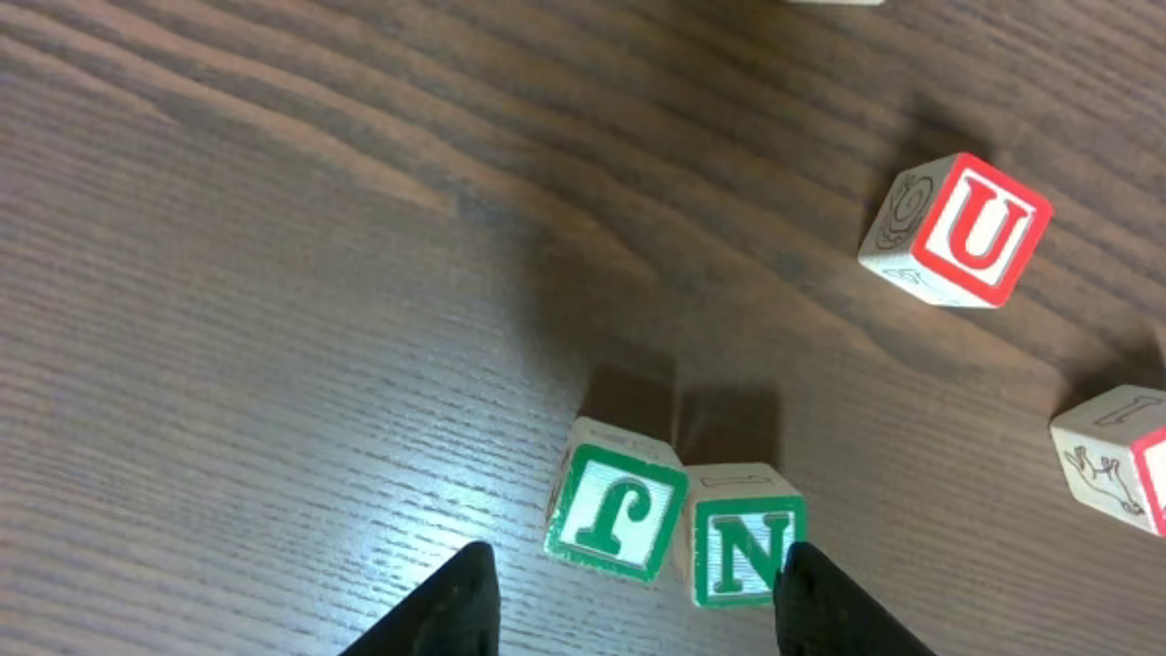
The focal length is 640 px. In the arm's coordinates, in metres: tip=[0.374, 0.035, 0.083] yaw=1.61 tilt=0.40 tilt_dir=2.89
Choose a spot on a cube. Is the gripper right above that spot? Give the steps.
Cube: at (621, 484)
Where the gripper would land: (597, 474)
Error right in the picture ≈ 0.006 m
Error up in the picture ≈ -0.002 m
Picture right, in the arm's axes = (cos(yaw), sin(yaw)) = (cos(1.61), sin(1.61)) = (-0.039, 0.999)
Picture up, in the arm's axes = (-sin(yaw), cos(yaw)) = (-0.999, -0.039)
Move = error right · picture right + error up · picture up = 0.006 · (-0.039, 0.999) + (-0.002) · (-0.999, -0.039) = (0.002, 0.006) m
Goal = tip + move = (0.374, 0.035) + (0.002, 0.006) = (0.376, 0.041) m
Distance to move = √(0.002² + 0.006²) = 0.006 m
Lined up (within 0.02 m)? 0.006 < 0.02, so yes
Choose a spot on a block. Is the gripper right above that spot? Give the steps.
Block: at (962, 222)
Where the gripper would land: (597, 474)
Error right in the picture ≈ 0.093 m
Error up in the picture ≈ 0.063 m
Picture right, in the arm's axes = (cos(yaw), sin(yaw)) = (cos(1.61), sin(1.61)) = (-0.039, 0.999)
Picture up, in the arm's axes = (-sin(yaw), cos(yaw)) = (-0.999, -0.039)
Move = error right · picture right + error up · picture up = 0.093 · (-0.039, 0.999) + 0.063 · (-0.999, -0.039) = (-0.067, 0.090) m
Goal = tip + move = (0.374, 0.035) + (-0.067, 0.090) = (0.307, 0.125) m
Distance to move = √((-0.067)² + 0.090²) = 0.112 m
Lined up (within 0.02 m)? 0.112 ≥ 0.02, so no
